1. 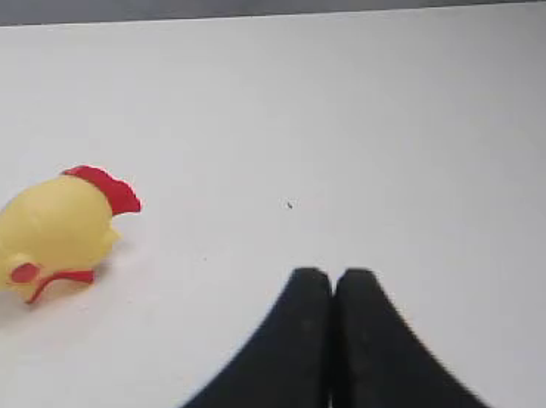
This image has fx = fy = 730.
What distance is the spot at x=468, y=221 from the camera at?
40.8 cm.
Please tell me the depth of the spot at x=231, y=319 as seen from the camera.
36.4 cm.
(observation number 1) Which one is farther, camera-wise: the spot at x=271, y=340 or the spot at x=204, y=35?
The spot at x=204, y=35.
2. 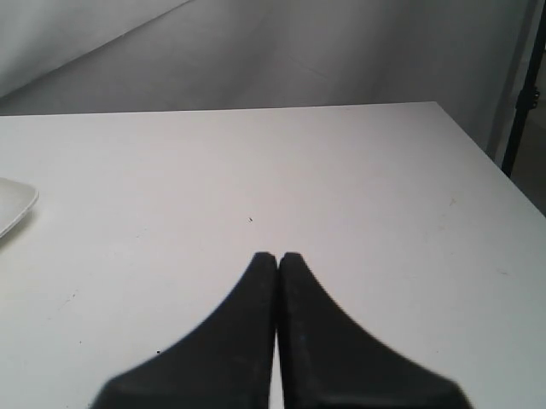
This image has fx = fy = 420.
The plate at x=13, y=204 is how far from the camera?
43.8 cm.
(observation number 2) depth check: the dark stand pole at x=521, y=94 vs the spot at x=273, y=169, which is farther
The dark stand pole at x=521, y=94.
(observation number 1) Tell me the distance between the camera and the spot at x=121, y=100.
53.9 cm.
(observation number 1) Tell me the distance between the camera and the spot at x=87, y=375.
34.4 cm.
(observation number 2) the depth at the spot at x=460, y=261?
37.6 cm.
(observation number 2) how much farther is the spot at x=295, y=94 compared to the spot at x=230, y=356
77.5 cm.
